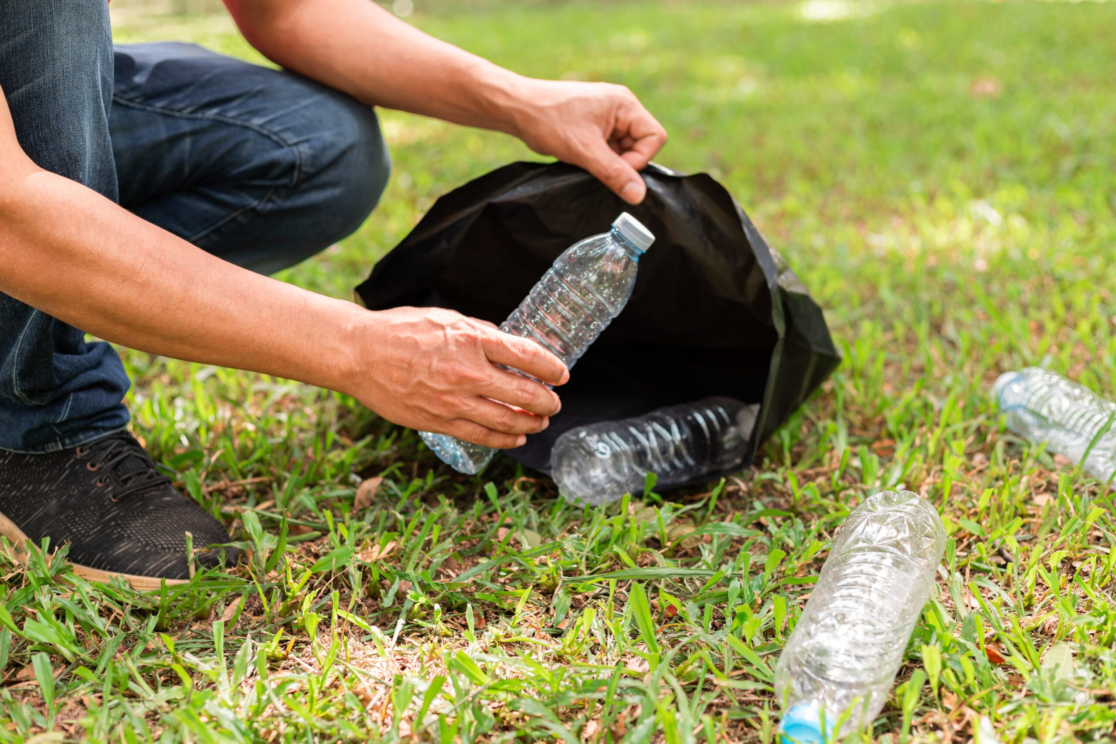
**From where the camera stands, is the black plastic garbage bag located at column 668, row 310 or point column 56, row 45 closer?**
point column 56, row 45

**Depth to point column 694, row 273, please. Answer in cm. Roughly is fine. Digits only.**
98

**Estimate the distance between the camera and the clear plastic water bottle located at column 566, row 312. Answer in cm. Roughly is fine. Digits only.**
97

